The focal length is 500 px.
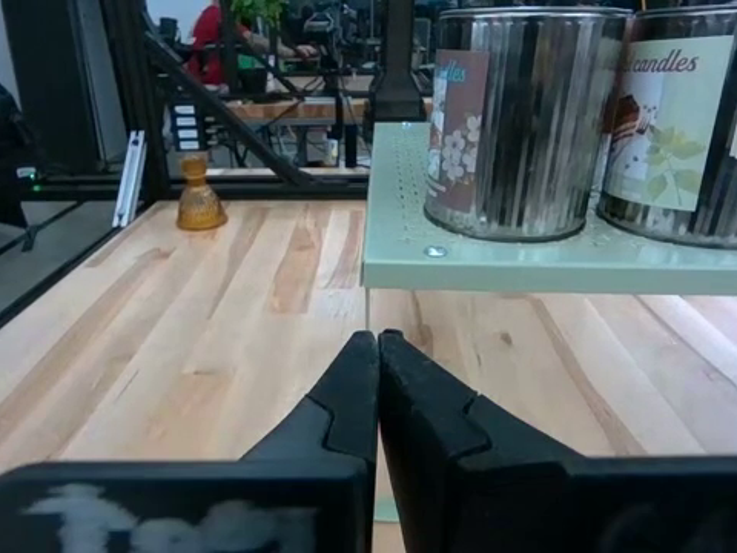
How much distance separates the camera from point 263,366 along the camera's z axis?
386 mm

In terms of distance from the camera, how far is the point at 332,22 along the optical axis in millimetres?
1635

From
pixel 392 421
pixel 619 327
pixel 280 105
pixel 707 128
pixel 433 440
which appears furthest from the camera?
pixel 280 105

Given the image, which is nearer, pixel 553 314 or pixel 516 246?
pixel 516 246

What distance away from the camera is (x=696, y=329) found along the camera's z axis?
440 mm

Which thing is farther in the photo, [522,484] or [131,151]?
[131,151]

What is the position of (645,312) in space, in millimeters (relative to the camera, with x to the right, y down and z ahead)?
(249, 33, 464)

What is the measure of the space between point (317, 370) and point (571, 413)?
18.2cm

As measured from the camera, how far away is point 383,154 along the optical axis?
36.5 cm

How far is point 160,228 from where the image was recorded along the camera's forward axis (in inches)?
25.66

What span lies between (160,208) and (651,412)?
653mm

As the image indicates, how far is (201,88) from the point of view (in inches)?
28.01

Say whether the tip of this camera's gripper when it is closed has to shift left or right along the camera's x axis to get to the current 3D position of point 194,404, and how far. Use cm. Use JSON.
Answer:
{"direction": "left", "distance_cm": 12.6}

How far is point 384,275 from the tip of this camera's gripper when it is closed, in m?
0.09

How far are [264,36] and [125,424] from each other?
1628mm

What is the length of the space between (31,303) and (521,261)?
47.2cm

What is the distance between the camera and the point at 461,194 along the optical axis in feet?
0.72

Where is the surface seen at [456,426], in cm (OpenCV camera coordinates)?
(1.2, 2.0, 6.7)

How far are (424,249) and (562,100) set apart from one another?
7.7cm

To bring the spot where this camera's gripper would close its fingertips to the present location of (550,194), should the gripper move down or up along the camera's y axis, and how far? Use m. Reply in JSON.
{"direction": "up", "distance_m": 0.053}

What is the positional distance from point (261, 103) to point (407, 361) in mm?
1714

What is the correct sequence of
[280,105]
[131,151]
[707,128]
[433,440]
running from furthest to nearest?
[280,105], [131,151], [707,128], [433,440]

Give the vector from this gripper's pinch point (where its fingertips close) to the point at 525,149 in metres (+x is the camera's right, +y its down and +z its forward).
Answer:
(0.058, -0.069, 0.091)

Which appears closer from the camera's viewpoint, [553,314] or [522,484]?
[522,484]

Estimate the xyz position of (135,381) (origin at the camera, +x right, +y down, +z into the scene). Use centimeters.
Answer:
(-17.5, 7.9, 36.5)

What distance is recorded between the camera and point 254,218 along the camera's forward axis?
0.68 meters

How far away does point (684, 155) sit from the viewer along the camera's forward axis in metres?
0.20
